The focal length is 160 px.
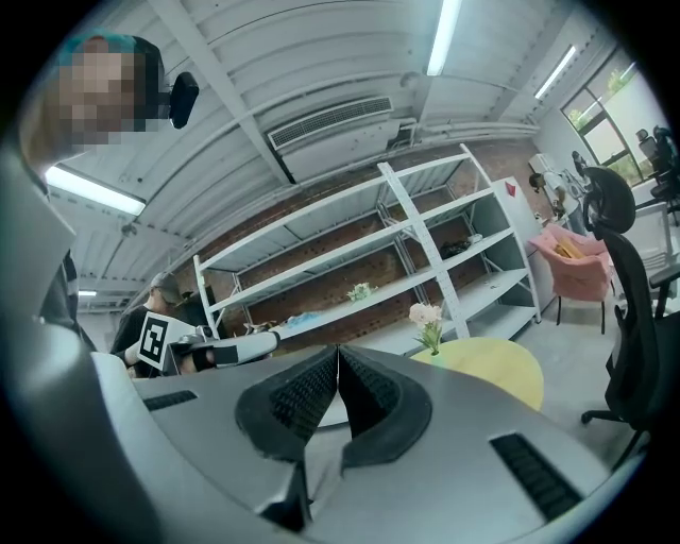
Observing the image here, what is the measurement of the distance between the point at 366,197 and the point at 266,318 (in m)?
1.760

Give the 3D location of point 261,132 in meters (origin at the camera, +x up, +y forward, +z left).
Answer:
(1.398, 1.248, 0.814)

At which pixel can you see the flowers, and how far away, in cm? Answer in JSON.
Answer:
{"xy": [426, 318], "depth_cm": 46.1}

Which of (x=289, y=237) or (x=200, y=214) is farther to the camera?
(x=200, y=214)

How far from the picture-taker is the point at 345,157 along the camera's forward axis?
1.704 meters

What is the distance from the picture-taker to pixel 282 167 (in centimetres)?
165.5

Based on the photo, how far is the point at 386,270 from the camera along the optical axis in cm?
176.1

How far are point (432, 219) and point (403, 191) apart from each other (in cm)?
57.8

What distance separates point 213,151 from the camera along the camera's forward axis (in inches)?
45.69

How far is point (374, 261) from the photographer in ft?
5.835

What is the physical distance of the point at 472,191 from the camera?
177.8cm

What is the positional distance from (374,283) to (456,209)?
1.239m

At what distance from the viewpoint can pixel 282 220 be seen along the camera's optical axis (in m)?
1.225

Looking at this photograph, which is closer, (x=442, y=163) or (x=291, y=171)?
(x=442, y=163)

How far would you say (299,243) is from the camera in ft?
5.953

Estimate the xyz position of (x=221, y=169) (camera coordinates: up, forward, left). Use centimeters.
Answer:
(114.6, 142.0, 138.0)

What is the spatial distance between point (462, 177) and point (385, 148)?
3.989ft

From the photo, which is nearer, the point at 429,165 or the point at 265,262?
the point at 429,165
